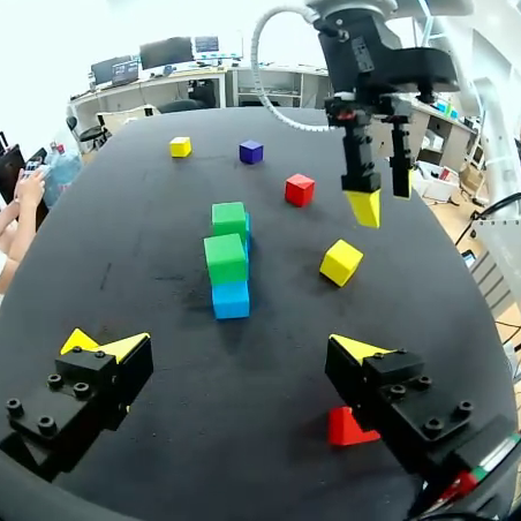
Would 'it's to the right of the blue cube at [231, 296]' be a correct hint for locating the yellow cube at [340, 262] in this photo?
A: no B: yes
B
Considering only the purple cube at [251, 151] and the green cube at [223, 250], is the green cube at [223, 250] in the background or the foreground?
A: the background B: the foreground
B
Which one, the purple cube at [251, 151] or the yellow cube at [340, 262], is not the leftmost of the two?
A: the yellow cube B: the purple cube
A
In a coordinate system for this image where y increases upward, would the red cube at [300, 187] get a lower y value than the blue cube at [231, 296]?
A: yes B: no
B
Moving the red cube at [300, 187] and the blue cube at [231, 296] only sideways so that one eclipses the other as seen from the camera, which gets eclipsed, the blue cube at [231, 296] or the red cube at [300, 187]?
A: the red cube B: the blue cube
A
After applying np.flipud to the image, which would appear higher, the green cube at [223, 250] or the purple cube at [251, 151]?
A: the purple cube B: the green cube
B
